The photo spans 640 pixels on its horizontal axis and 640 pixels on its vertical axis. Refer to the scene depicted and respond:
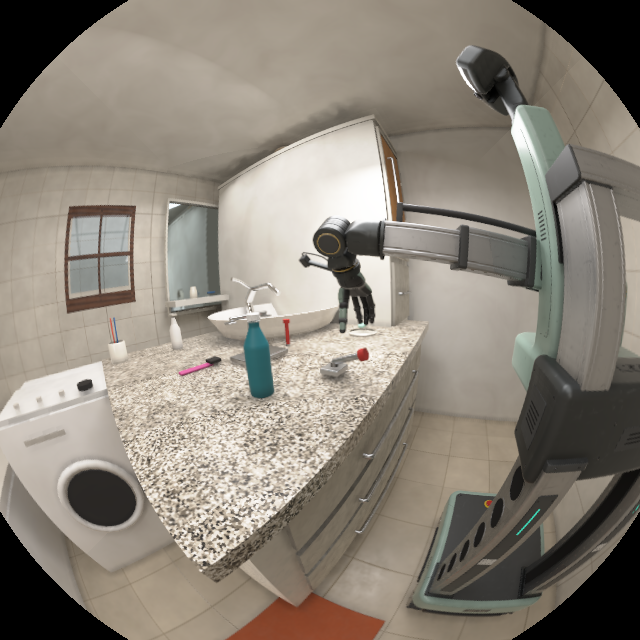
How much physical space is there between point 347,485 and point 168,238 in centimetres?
236.2

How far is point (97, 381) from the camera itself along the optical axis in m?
0.538

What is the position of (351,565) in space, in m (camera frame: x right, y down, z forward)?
(0.138, 1.072, 0.548)

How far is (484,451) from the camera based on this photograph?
1.095m

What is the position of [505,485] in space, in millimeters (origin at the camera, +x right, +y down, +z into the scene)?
(365, 326, 245)

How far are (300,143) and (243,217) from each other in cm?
83.7

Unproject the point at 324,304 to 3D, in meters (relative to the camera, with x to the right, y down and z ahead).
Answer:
(0.030, -0.104, 1.506)

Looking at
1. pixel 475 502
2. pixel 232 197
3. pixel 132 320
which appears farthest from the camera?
pixel 232 197

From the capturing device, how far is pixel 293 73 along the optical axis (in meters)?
0.754

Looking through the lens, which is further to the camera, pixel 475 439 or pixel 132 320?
pixel 132 320

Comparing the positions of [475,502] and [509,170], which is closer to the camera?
[475,502]

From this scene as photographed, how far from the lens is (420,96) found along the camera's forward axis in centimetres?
88.5

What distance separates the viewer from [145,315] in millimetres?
1692

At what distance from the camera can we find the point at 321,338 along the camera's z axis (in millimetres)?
1109

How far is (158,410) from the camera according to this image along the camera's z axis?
427 millimetres

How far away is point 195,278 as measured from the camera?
207.2cm

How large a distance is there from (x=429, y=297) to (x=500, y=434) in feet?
4.208

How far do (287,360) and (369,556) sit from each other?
3.279 feet

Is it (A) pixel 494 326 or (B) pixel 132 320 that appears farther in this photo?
(B) pixel 132 320

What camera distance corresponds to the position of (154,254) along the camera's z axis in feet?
5.618

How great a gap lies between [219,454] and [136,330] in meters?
2.027

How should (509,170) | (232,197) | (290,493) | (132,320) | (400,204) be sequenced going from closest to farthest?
(290,493), (400,204), (509,170), (132,320), (232,197)

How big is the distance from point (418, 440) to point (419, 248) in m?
1.569
